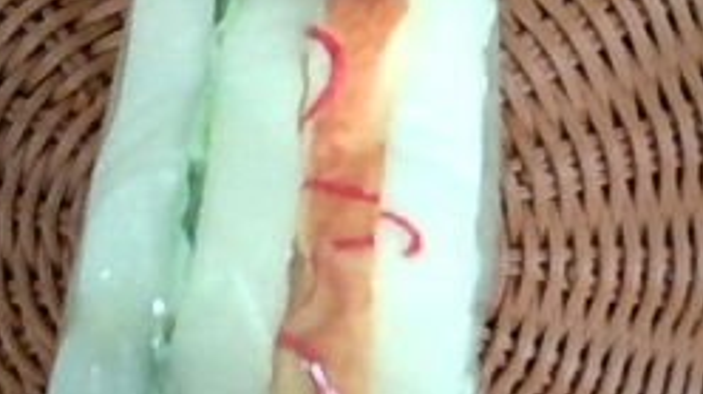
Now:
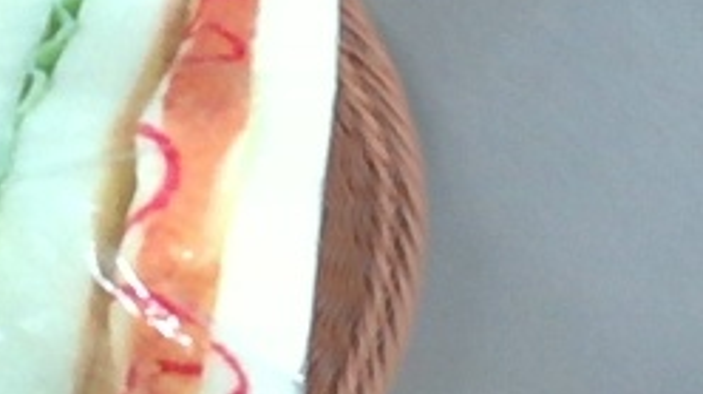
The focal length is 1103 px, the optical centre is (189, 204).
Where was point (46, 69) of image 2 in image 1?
moved
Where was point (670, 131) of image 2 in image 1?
out of view
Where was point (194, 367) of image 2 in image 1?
moved
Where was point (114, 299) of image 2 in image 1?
moved
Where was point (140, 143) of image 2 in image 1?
moved
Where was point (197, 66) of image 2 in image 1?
moved
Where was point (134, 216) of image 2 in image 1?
moved
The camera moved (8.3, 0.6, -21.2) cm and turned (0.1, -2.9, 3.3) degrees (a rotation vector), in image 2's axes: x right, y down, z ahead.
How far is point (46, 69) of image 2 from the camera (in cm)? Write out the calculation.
Match in image 1: it moved, so can't triangulate
Depth by eye ≈ 12.7 cm
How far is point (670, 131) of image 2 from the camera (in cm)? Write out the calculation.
Match in image 1: out of view, so can't triangulate
Depth by eye ≈ 41.3 cm
